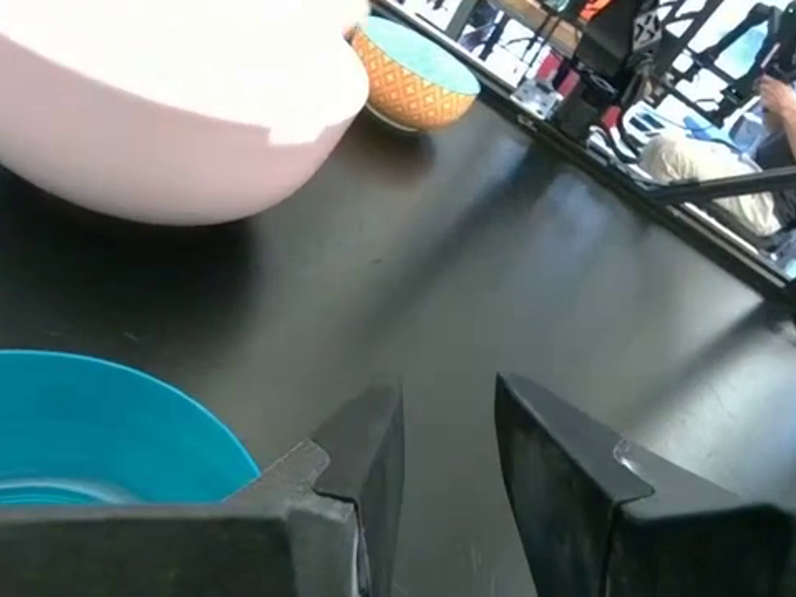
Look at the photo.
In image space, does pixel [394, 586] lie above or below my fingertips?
below
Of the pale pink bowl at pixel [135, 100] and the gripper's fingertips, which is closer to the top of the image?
the pale pink bowl at pixel [135, 100]
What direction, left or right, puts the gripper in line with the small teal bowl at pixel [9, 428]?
left
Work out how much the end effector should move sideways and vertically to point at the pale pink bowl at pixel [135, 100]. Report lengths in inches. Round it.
left 4; up 2
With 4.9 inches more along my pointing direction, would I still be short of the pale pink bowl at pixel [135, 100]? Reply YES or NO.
NO
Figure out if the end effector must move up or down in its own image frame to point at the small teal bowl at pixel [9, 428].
down
